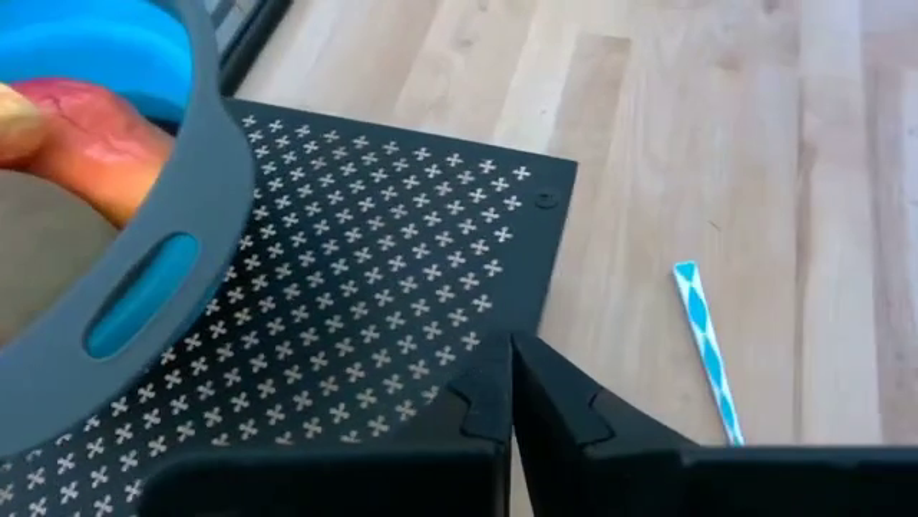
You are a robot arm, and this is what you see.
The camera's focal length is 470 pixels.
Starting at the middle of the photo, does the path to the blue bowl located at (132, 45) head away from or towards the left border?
towards
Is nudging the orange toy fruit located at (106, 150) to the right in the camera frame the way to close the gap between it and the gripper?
yes
